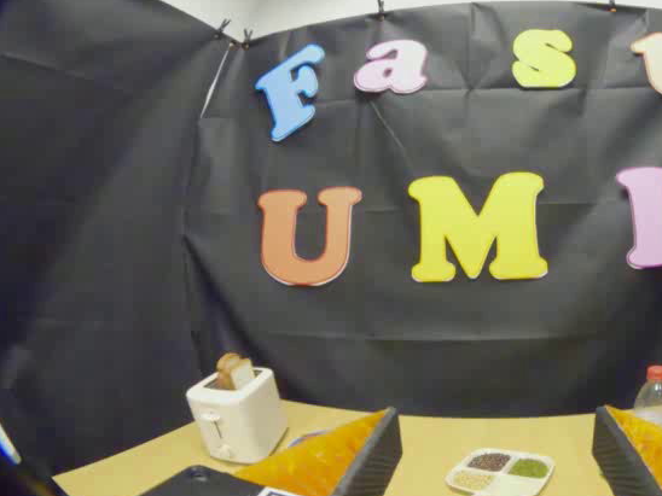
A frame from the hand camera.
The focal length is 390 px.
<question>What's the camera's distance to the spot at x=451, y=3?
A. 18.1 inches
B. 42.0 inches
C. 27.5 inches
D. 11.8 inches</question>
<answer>B. 42.0 inches</answer>
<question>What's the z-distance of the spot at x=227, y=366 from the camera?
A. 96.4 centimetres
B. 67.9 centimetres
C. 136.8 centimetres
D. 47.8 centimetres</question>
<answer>B. 67.9 centimetres</answer>
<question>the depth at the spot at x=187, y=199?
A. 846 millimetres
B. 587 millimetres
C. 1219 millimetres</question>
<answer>C. 1219 millimetres</answer>
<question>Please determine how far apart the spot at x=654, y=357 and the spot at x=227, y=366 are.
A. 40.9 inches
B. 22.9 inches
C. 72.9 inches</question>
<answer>A. 40.9 inches</answer>
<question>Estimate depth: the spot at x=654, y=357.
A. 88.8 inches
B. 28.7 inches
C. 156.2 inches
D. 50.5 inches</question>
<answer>B. 28.7 inches</answer>
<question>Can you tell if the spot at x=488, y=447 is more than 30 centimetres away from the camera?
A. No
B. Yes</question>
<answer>B. Yes</answer>
